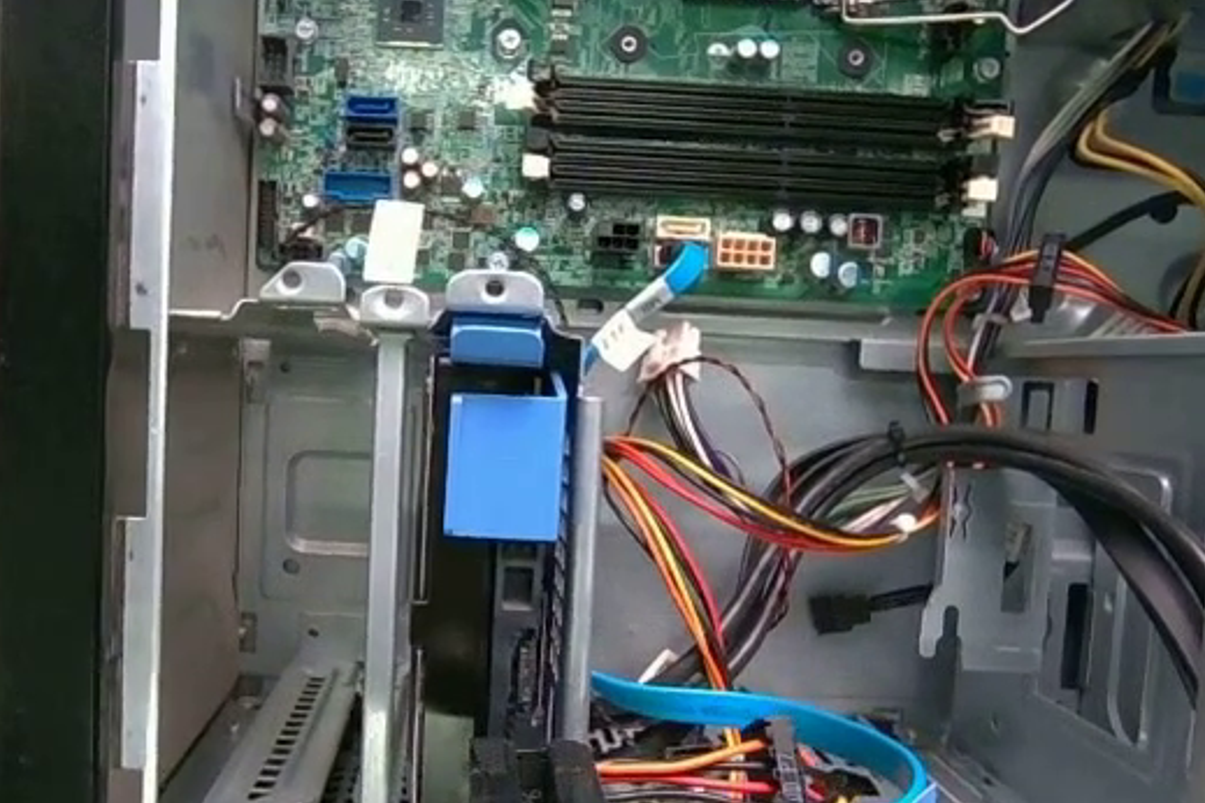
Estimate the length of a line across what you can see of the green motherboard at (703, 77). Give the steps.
Actual span ≈ 24.1 cm
Edges: (262, 63), (1002, 87)
Span in pixels = √((1002 - 262)² + (87 - 63)²) = 740 px
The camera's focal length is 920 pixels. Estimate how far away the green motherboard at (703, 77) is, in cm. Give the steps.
Distance from the camera = focal length × actual span / span in pixels = 920 × 24.1 / 740 = 30.0 cm
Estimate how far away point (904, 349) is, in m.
0.308
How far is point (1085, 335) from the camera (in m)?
0.264
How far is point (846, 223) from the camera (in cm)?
29.4
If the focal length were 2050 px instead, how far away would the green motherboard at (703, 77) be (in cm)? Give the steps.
Distance from the camera = focal length × actual span / span in pixels = 2050 × 24.1 / 740 = 66.8 cm
